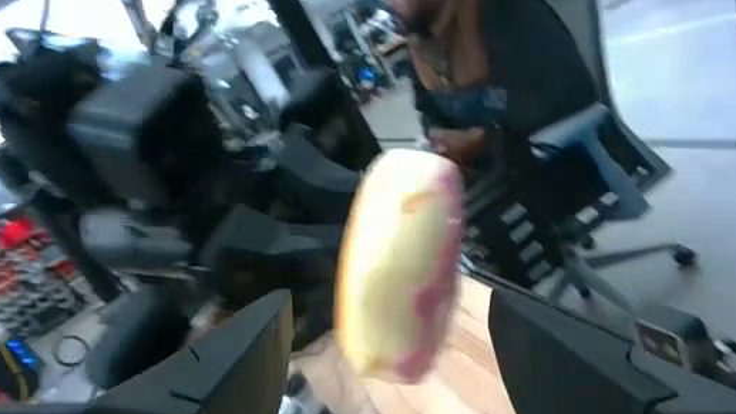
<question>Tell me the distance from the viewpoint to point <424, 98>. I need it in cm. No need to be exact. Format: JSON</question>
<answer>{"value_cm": 154}</answer>
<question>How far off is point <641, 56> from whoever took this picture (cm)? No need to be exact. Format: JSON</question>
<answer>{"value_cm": 371}</answer>
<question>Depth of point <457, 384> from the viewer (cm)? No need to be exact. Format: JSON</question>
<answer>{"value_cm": 50}</answer>
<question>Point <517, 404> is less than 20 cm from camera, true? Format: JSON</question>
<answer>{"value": true}</answer>
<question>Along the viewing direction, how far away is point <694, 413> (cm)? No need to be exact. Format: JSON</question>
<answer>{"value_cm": 5}</answer>
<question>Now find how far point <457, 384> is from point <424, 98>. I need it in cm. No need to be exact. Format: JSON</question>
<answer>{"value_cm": 118}</answer>
